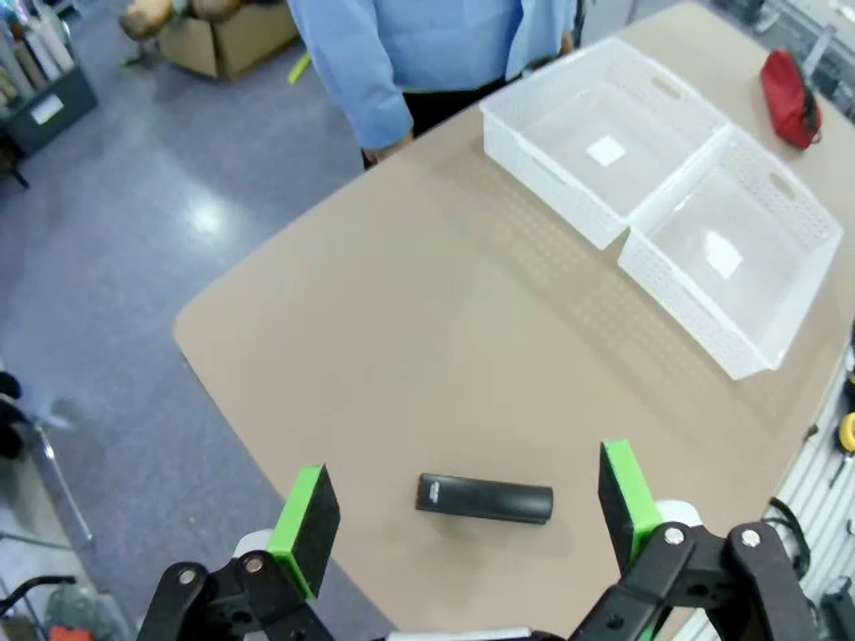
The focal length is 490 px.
Sanity check: how long is the stapler really?
Maybe 0.115 m.
How far away does the stapler sit from the point where this was shot?
The stapler sits about 0.383 m away.
